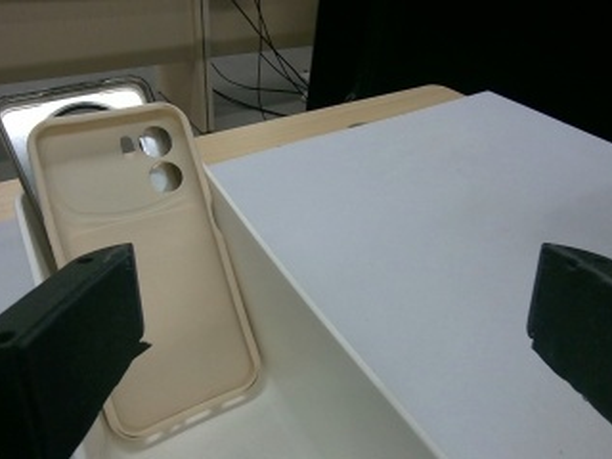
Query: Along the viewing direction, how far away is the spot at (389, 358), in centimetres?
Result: 26.5 centimetres.
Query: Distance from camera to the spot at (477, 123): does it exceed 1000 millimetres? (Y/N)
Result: N.
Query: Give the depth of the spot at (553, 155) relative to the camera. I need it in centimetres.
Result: 50.6 centimetres.
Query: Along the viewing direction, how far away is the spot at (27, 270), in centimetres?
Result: 29.5 centimetres.
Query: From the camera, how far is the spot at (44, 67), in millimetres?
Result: 1368 millimetres.
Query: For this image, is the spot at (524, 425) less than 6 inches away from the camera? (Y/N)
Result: N.
